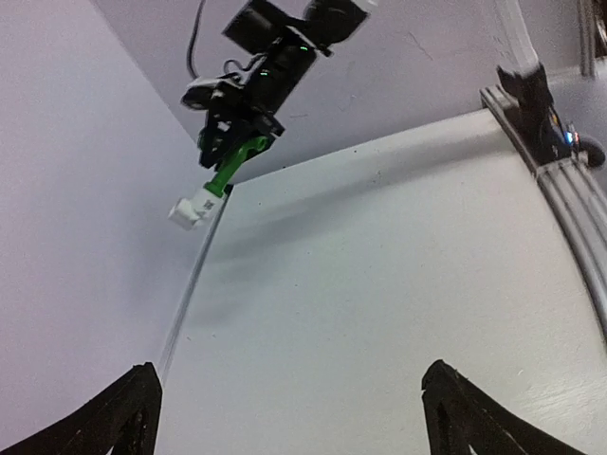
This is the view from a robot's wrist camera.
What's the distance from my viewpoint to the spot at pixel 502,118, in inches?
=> 21.9 in
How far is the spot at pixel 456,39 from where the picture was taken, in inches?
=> 22.1 in
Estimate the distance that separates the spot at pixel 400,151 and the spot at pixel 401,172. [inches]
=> 3.0 in
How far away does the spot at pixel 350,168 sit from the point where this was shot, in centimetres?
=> 71.1 cm
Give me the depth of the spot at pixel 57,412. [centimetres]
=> 36.1 cm
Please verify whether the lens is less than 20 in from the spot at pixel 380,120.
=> No
